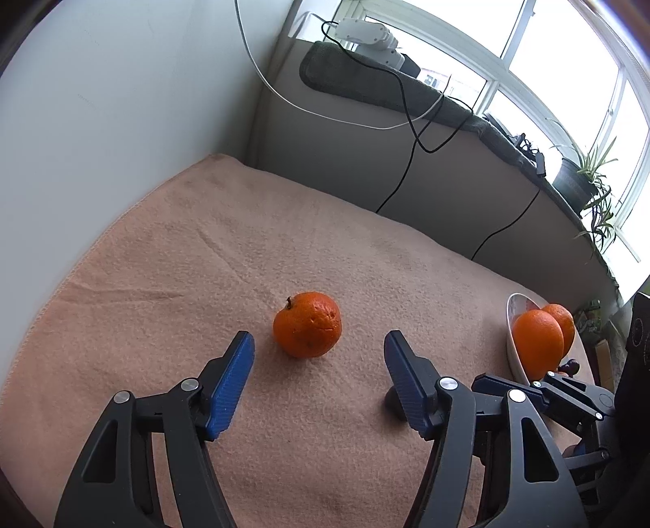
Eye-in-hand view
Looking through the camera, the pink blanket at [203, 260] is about 17.1 cm away.
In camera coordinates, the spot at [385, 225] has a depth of 29.3 cm.
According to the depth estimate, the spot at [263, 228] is 21.6 cm from the camera.
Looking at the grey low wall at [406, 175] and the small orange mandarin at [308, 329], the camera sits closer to the small orange mandarin.
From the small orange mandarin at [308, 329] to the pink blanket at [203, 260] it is 9.8 cm.
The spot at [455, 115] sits 30.8 cm from the camera.
